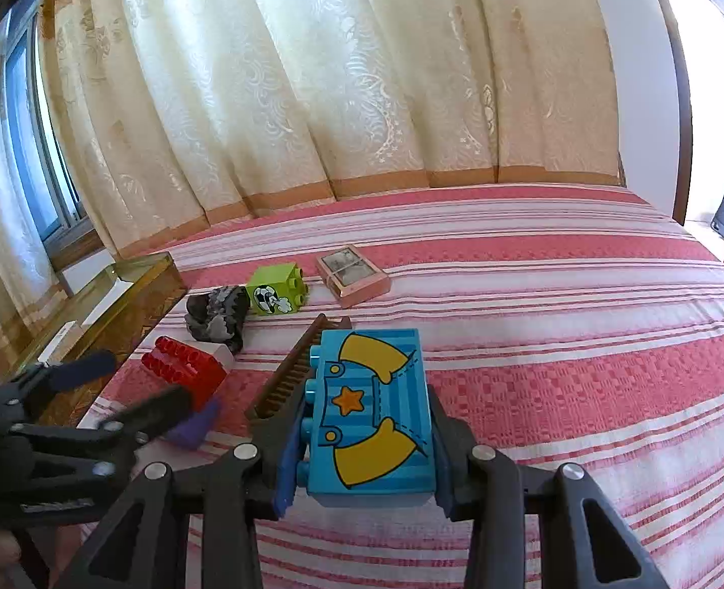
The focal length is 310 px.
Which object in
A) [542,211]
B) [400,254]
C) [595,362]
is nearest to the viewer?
[595,362]

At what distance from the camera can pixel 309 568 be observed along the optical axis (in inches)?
3.60

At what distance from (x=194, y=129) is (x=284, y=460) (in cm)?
52.3

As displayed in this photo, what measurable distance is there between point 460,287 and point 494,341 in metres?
0.06

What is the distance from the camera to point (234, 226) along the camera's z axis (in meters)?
0.50

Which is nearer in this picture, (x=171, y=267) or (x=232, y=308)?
(x=232, y=308)

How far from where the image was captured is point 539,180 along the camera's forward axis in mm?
417

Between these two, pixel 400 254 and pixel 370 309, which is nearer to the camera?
pixel 370 309

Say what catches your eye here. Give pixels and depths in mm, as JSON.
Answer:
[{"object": "bed", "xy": [586, 369], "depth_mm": 145}, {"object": "blue toy brick", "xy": [373, 409], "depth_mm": 94}]

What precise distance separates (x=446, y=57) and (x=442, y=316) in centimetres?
37.3

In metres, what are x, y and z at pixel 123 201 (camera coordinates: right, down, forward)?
(-0.496, -0.202, 0.486)

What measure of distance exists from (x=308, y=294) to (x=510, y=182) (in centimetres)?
36.9

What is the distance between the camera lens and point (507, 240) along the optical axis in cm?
28.3

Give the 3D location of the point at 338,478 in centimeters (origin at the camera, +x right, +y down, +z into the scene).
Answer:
(-0.7, 5.2, 7.7)

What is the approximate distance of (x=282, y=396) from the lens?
163mm

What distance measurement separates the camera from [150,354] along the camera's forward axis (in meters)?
0.17

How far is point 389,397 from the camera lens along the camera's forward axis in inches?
3.79

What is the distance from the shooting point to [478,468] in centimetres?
6.8
